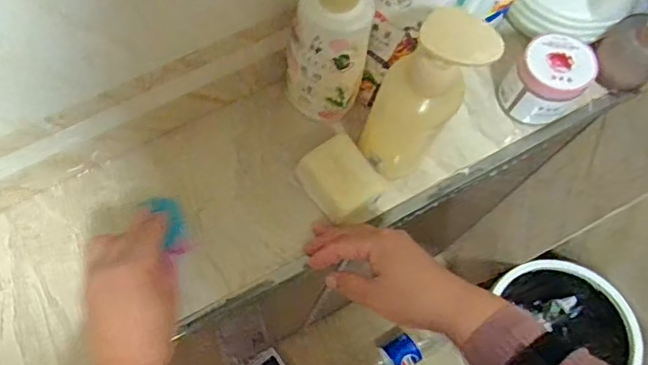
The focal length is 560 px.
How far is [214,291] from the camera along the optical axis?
20.53 inches

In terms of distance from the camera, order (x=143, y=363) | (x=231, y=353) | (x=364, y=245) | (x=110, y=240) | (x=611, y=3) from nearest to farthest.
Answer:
(x=143, y=363) < (x=110, y=240) < (x=364, y=245) < (x=611, y=3) < (x=231, y=353)

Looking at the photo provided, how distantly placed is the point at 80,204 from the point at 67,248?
0.047m

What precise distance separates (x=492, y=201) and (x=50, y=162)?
82.0 centimetres

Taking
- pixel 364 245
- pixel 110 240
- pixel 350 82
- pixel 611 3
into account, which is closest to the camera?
pixel 110 240

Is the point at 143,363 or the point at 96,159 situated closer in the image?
the point at 143,363

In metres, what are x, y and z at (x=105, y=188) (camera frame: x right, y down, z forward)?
(-0.227, 0.006, 0.548)

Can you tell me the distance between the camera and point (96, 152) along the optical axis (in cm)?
53.9

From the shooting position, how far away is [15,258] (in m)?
0.511

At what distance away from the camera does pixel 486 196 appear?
1.106 metres

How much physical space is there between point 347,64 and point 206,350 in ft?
2.977

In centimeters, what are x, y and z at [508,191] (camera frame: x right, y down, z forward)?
(31.6, 1.8, 105.2)

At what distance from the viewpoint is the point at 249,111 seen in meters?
0.608

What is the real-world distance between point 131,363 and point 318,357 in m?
0.904

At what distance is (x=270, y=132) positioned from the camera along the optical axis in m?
0.601

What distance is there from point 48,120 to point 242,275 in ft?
0.749

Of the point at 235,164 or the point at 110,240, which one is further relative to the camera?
the point at 235,164

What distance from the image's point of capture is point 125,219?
54.0 cm

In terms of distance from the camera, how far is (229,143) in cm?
59.6

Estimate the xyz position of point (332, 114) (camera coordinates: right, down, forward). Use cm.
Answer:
(0.6, -7.0, 58.3)

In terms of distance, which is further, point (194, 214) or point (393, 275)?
point (194, 214)

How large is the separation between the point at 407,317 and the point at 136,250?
225mm

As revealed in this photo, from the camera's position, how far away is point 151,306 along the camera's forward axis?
0.412 meters
